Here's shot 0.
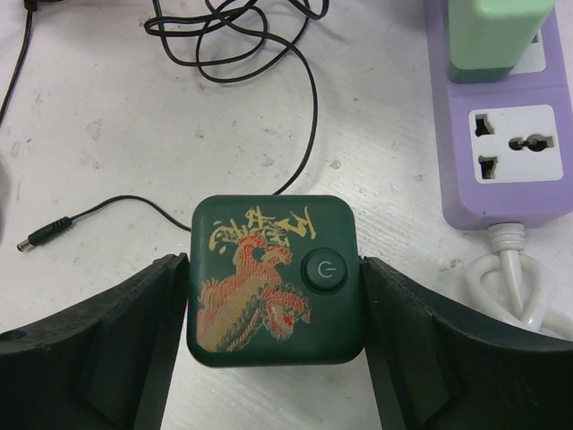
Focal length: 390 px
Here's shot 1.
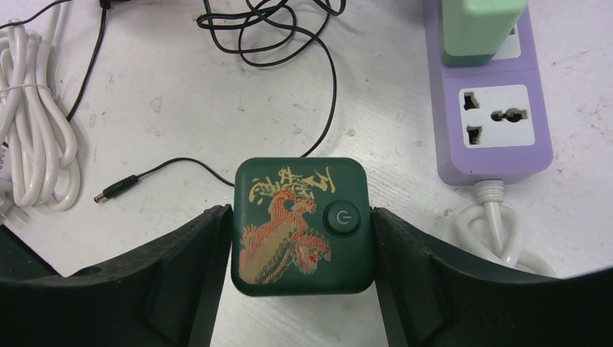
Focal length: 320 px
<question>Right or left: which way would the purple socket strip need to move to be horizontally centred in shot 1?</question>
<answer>Left.</answer>
